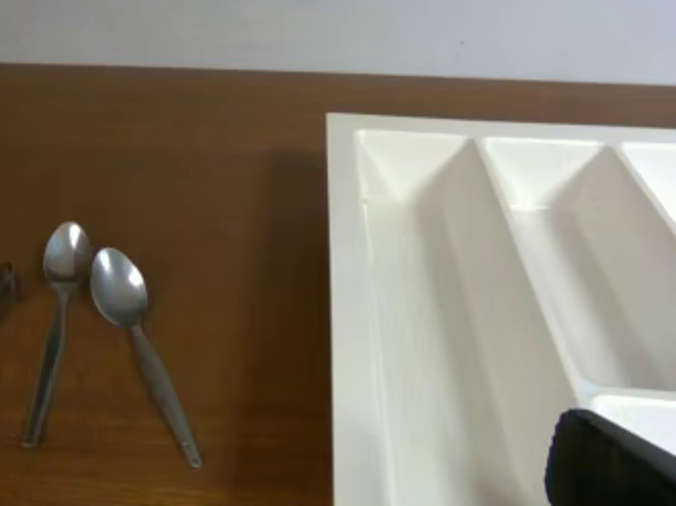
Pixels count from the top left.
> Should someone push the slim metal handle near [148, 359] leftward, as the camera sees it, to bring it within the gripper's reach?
No.
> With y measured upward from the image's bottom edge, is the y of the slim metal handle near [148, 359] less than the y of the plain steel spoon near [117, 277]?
Yes.
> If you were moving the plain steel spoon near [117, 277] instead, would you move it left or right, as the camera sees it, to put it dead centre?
Right.
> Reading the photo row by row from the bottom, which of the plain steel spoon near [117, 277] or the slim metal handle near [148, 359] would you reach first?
The slim metal handle.
